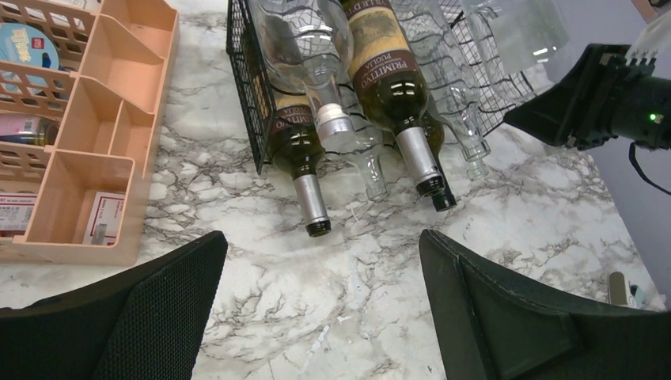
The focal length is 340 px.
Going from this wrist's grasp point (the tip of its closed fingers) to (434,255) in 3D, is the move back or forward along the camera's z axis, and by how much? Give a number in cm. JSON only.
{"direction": "back", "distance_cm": 2.1}

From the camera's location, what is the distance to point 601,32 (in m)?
0.717

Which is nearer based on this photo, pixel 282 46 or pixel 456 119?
pixel 282 46

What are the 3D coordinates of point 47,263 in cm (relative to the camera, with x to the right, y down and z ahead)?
(-28.6, 6.8, 33.3)

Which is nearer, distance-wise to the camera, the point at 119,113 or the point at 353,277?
the point at 119,113

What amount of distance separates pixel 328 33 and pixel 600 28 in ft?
2.362

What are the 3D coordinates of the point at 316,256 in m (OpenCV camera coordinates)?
(-0.027, 0.078, 0.430)

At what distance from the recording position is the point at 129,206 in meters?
0.306

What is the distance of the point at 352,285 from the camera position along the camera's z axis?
0.432m

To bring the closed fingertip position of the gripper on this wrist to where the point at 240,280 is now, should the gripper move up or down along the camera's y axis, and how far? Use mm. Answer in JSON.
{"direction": "down", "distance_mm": 80}

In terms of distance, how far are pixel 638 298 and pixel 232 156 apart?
2.262 feet

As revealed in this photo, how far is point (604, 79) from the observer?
31.3cm

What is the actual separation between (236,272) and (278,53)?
0.788ft

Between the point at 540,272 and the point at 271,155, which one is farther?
the point at 540,272

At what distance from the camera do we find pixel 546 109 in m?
0.365

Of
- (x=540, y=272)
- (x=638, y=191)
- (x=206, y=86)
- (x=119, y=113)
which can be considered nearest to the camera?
(x=119, y=113)

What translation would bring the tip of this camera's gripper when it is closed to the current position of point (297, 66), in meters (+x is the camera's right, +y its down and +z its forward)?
(-0.031, -0.137, 0.169)

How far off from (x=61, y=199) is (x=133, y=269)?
0.946ft

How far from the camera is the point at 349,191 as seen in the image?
1.573 feet

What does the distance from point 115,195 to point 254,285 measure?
17.7 cm

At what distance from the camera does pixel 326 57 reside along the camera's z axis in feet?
1.055

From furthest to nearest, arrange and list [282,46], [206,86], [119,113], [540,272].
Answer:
[540,272], [206,86], [119,113], [282,46]

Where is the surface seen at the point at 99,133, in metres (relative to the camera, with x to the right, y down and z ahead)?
(-0.267, -0.068, 0.379)

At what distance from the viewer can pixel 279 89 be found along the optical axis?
1.173 feet

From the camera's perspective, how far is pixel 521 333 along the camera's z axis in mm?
69

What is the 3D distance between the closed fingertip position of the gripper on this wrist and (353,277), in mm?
302

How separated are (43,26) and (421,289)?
0.536 metres
